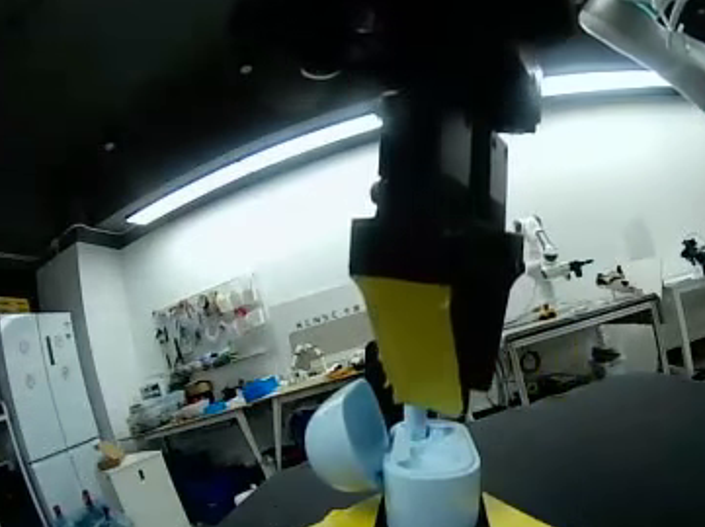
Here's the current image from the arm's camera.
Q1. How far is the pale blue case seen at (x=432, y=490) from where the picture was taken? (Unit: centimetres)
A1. 8.6

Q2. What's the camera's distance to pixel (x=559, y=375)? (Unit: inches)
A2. 101.4

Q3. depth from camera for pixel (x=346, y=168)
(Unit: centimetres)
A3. 346.2

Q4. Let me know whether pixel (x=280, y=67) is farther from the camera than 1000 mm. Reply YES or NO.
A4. YES

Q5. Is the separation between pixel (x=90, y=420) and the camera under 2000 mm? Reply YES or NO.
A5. NO

